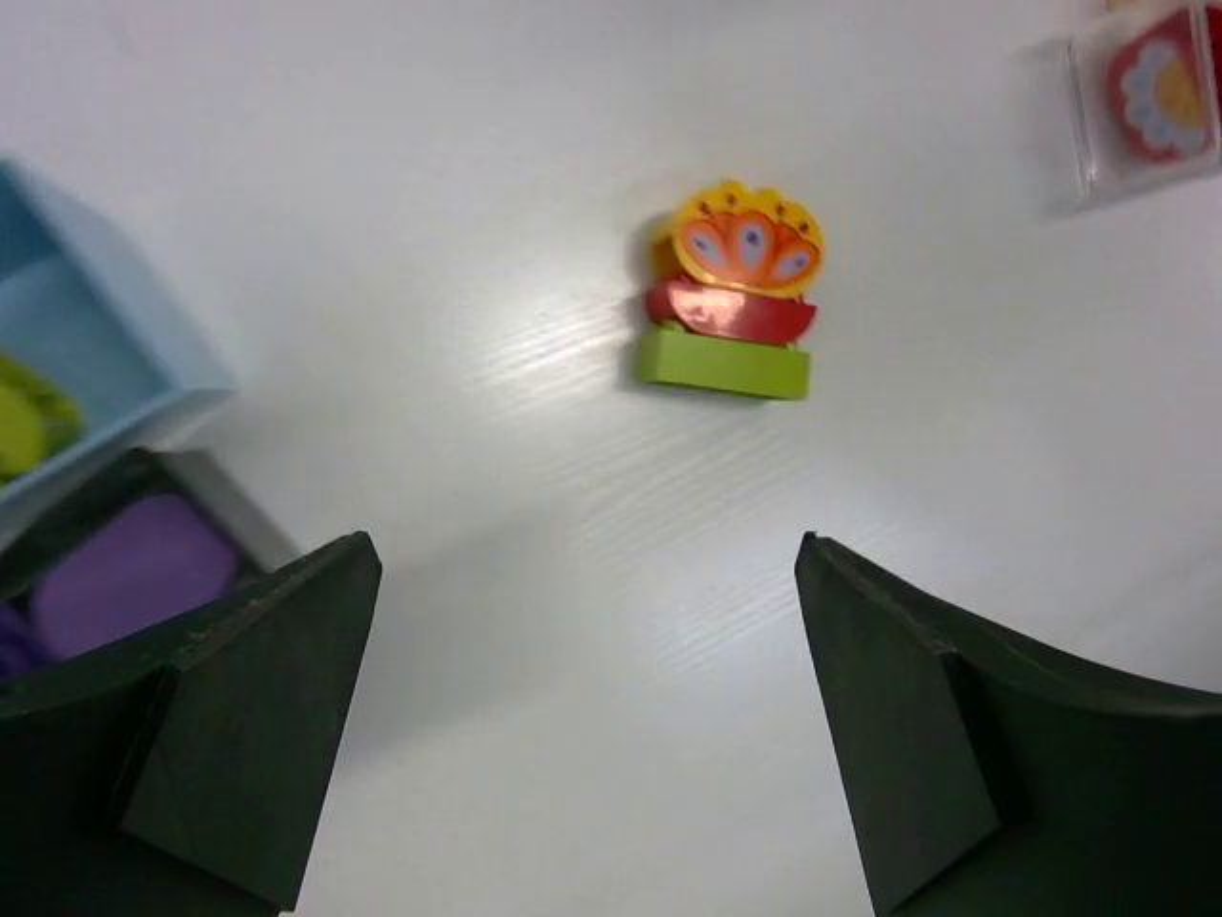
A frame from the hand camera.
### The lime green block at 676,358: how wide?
1.9 cm

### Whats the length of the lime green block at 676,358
6.8 cm

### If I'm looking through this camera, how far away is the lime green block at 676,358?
28.7 cm

